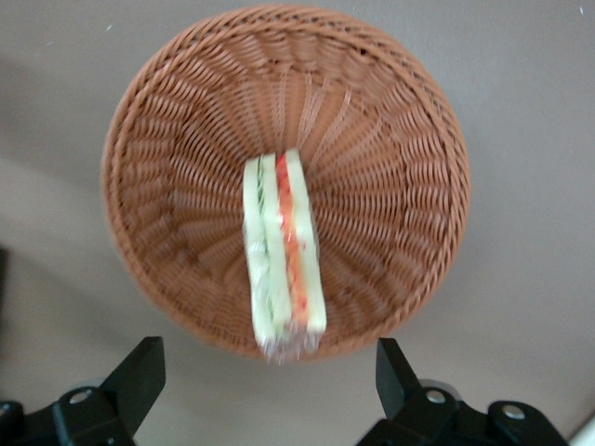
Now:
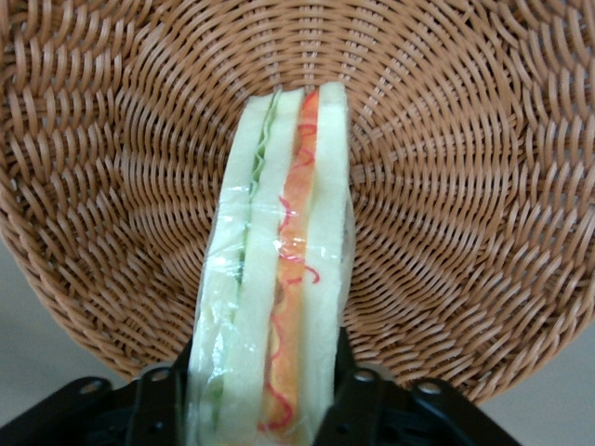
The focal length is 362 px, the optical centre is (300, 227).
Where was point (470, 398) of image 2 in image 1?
[386, 325]
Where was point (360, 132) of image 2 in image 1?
[310, 175]
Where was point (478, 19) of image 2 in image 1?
[369, 111]
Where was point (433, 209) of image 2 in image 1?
[359, 216]
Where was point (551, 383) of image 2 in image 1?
[454, 323]
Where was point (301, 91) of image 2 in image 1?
[274, 154]
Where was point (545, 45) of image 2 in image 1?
[402, 126]
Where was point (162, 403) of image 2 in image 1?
on the gripper
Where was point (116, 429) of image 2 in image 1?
on the gripper
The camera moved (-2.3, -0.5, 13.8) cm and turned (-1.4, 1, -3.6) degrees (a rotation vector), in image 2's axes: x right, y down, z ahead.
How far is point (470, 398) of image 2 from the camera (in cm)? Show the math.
In image 1: (386, 325)
Lens distortion: small
Without the rotation = (386, 325) rotated by (1.4, -1, 3.6) degrees = (373, 320)
Disparity in x = 373 − 470 = -97 px
Pixels from centre = 373 − 300 = 73 px
Depth = (focal length × move right − pixels from centre × move ahead) ÷ disparity = (362 × (-2.3) − 73 × 13.8) ÷ (-97) = (-832.6 − 1007.4) ÷ (-97) = -1840 ÷ (-97) = 19.0 cm
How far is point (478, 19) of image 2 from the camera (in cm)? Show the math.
In image 1: (369, 111)
Lens distortion: small
Without the rotation = (369, 111) rotated by (1.4, -1, 3.6) degrees = (370, 106)
Disparity in x = 370 − 478 = -108 px
Pixels from centre = 370 − 300 = 70 px
Depth = (focal length × move right − pixels from centre × move ahead) ÷ disparity = (362 × (-2.3) − 70 × 13.8) ÷ (-108) = (-832.6 − 966) ÷ (-108) = -1798.6 ÷ (-108) = 16.7 cm
